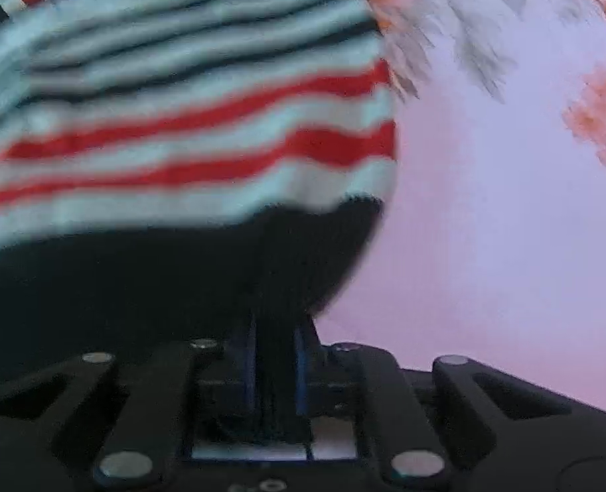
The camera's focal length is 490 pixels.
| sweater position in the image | [152, 102] |
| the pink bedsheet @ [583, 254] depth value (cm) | 17.0 |
